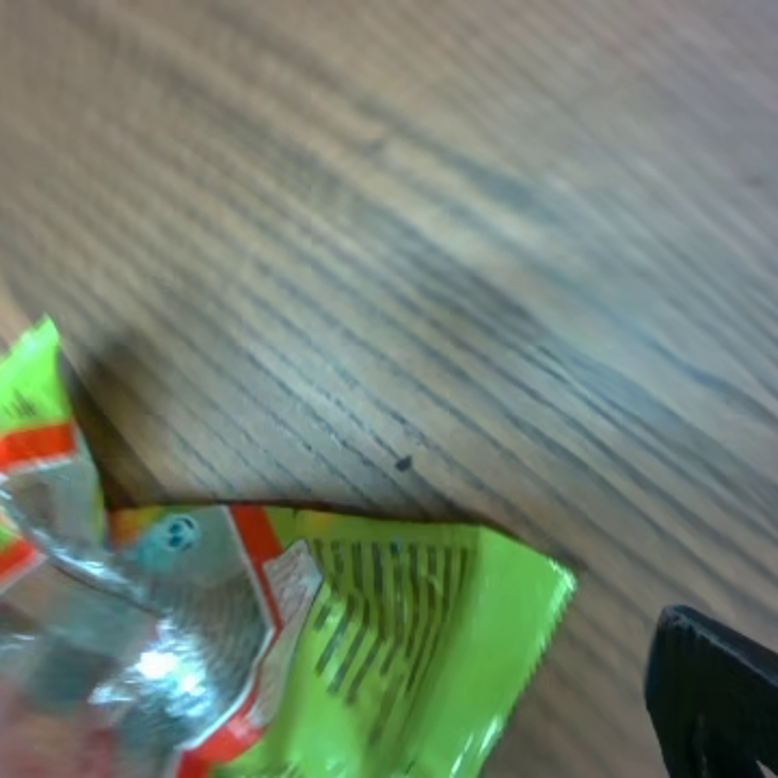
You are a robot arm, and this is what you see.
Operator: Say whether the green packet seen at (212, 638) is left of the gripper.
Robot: yes
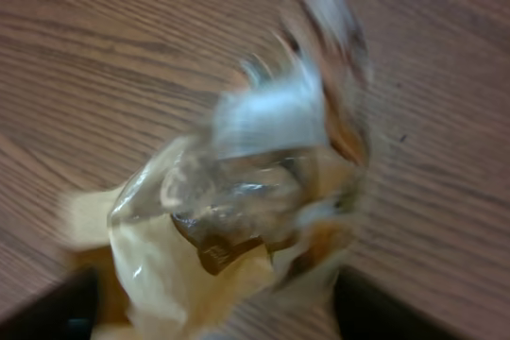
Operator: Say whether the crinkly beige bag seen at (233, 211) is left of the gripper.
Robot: no
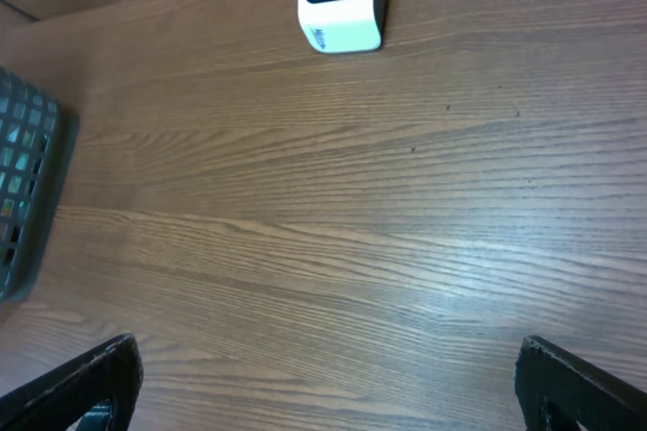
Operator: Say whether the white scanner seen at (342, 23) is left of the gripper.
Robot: no
